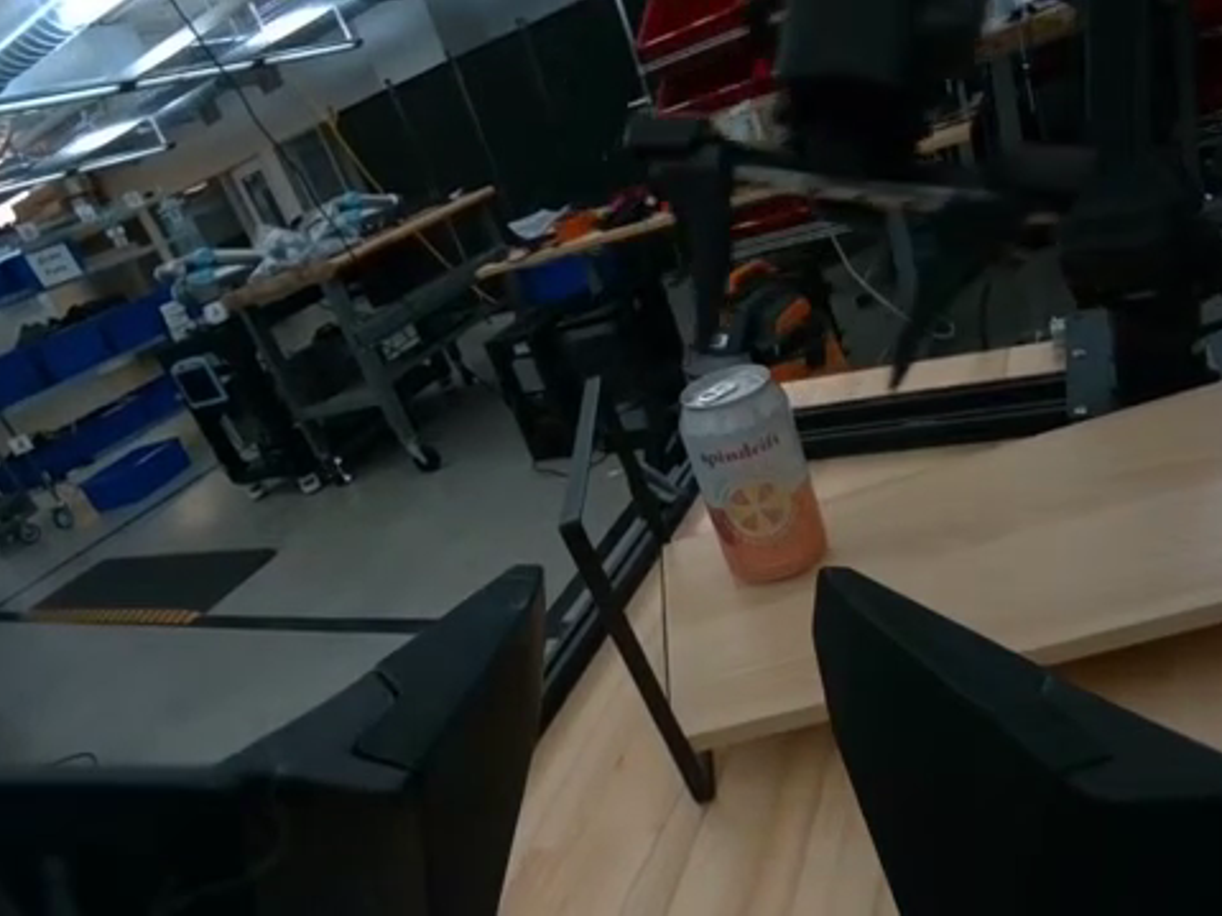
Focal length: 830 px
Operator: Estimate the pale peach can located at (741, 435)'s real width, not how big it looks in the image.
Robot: 6.4 cm.
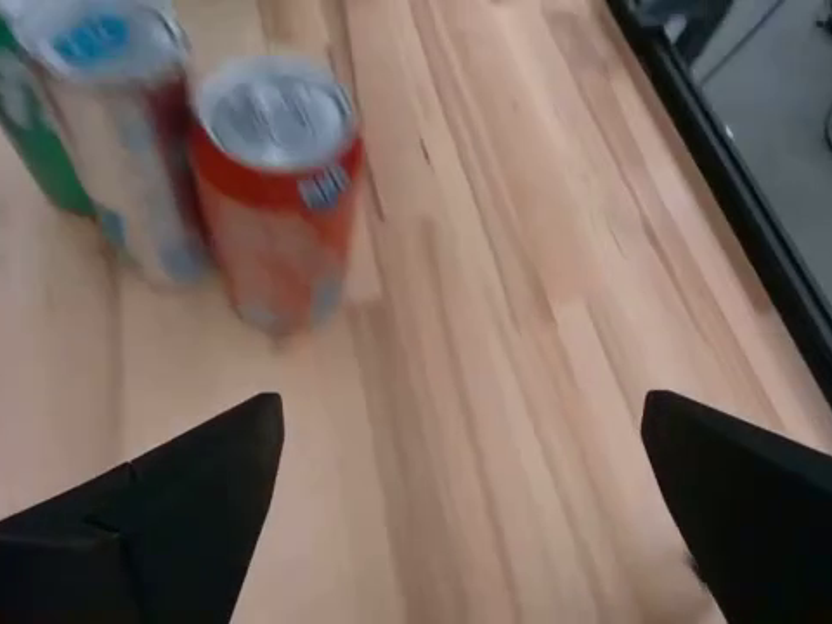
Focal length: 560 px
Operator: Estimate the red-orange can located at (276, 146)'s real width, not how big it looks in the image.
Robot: 6.0 cm.
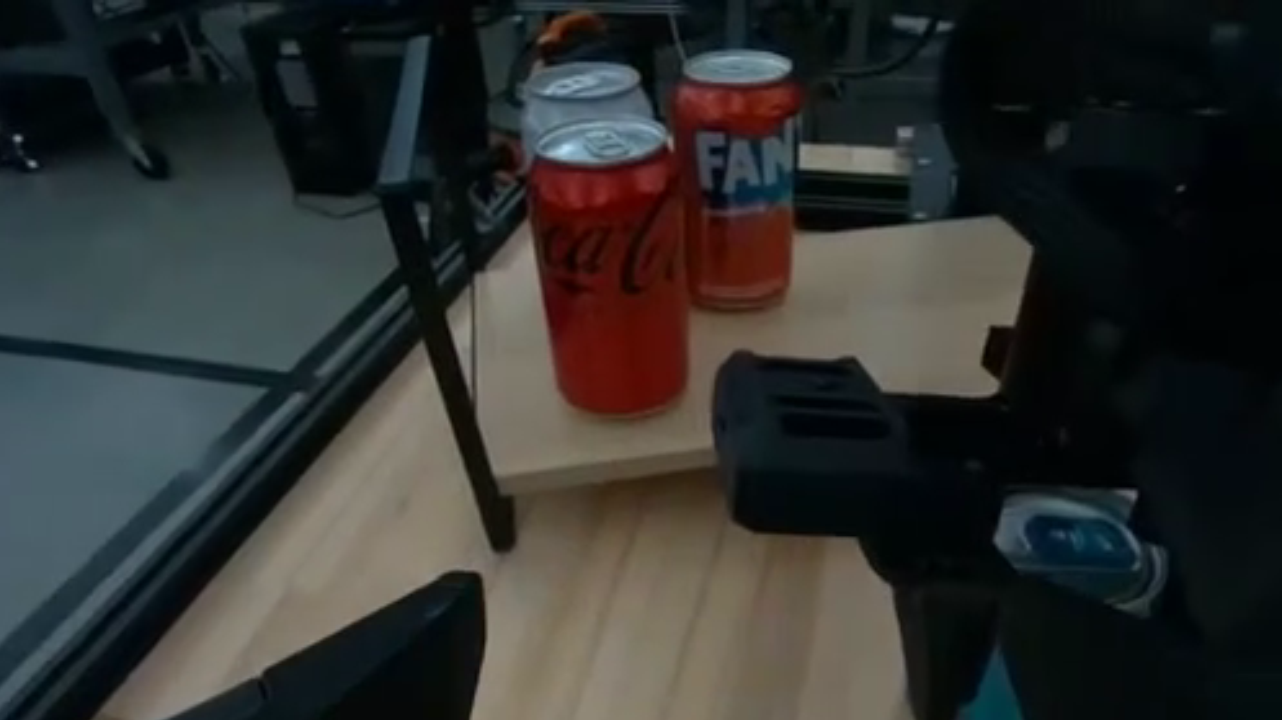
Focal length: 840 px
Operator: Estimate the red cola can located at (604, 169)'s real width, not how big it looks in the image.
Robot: 5.8 cm.
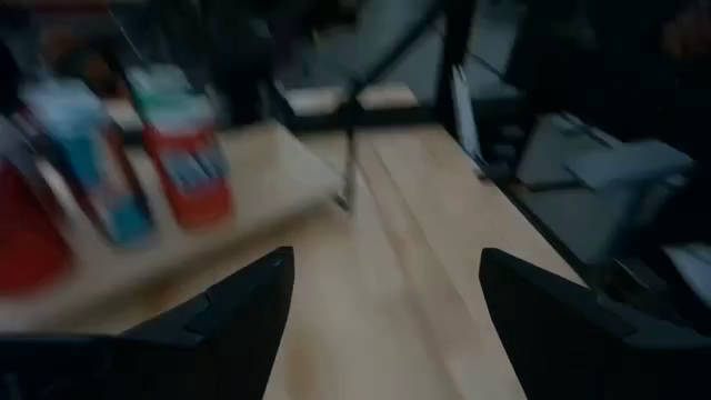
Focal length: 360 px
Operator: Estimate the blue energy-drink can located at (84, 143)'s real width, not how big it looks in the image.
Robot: 5.7 cm.
